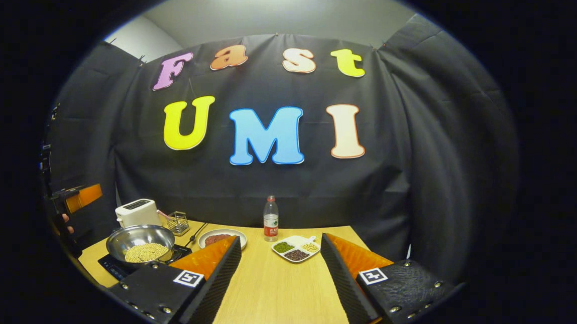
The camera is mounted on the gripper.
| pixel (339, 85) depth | 28.0 in. |
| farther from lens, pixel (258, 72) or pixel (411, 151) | Pixel (258, 72). |
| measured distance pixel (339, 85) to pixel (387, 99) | 10.5 in. |
